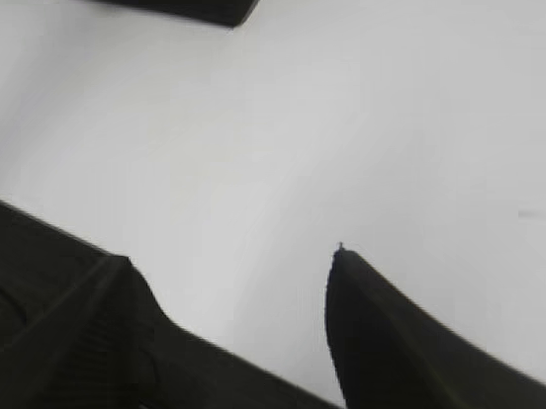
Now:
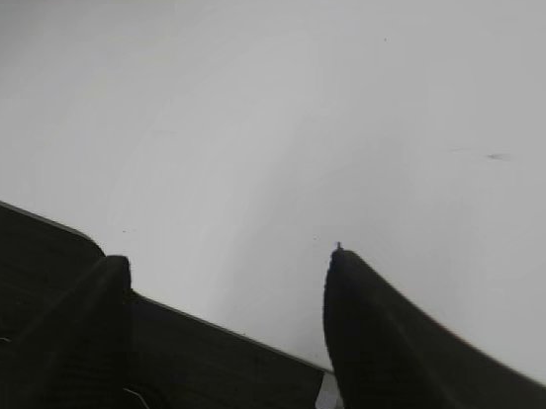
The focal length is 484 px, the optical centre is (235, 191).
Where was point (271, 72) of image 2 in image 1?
[313, 121]
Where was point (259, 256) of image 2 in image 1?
[294, 296]
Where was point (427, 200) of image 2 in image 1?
[458, 253]
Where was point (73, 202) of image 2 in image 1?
[125, 233]
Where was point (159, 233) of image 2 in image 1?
[202, 268]
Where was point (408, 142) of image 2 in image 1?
[441, 196]
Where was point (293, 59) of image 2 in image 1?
[334, 109]
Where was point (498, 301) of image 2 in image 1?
[522, 358]
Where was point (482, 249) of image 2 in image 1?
[509, 305]
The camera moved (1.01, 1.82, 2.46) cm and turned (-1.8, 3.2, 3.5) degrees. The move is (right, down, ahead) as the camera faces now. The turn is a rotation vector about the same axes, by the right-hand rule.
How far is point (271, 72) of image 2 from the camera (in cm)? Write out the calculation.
In image 1: (313, 121)
Lens distortion: small
Corrected for the turn = (313, 121) rotated by (1.8, -3.2, -3.5) degrees = (281, 102)
Shift in y = 102 - 72 = 30 px
Pixels from centre = 102 - 191 = -89 px
Depth = (focal length * move down - pixels from centre * move ahead) / shift = (484 * 1.82 - (-89) * 2.46) / 30 = (880.88 - (-218.94)) / 30 = 1099.82 / 30 = 36.7 cm
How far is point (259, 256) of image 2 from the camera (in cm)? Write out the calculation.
In image 1: (294, 296)
Lens distortion: small
Corrected for the turn = (294, 296) rotated by (1.8, -3.2, -3.5) degrees = (272, 277)
Shift in y = 277 - 256 = 21 px
Pixels from centre = 277 - 191 = 86 px
Depth = (focal length * move down - pixels from centre * move ahead) / shift = (484 * 1.82 - 86 * 2.46) / 21 = (880.88 - 211.56) / 21 = 669.32 / 21 = 31.9 cm
